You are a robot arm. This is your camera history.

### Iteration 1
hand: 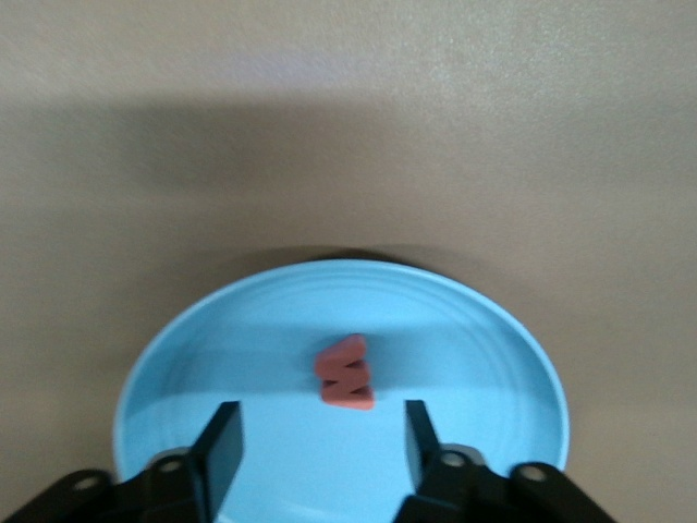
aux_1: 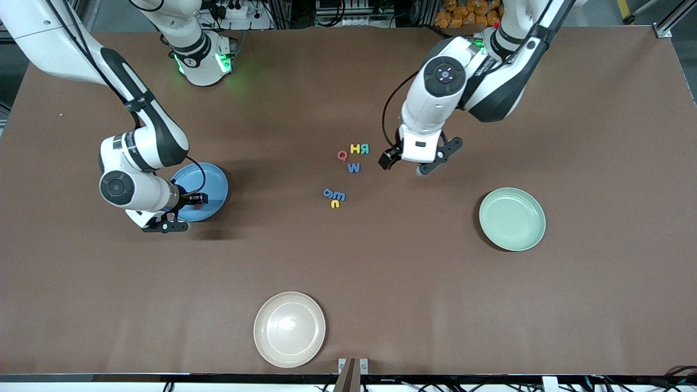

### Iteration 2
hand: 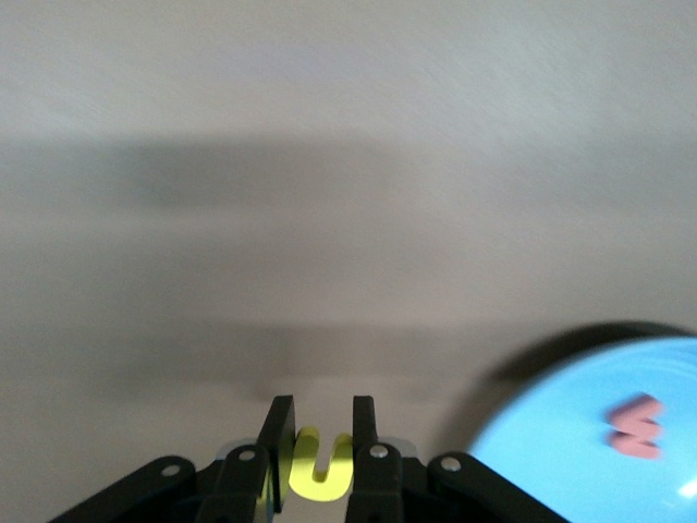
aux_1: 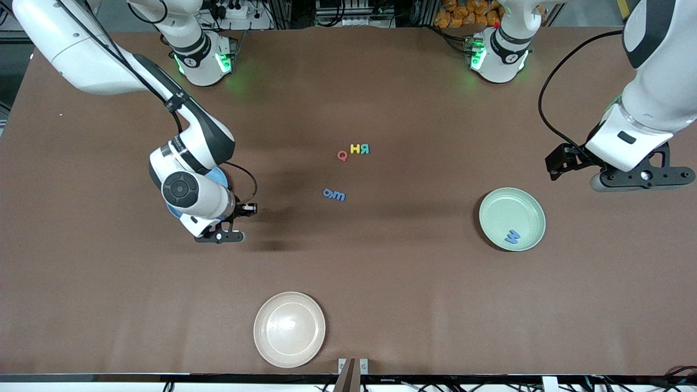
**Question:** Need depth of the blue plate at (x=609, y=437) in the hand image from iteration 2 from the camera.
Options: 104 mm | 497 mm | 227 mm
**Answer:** 227 mm

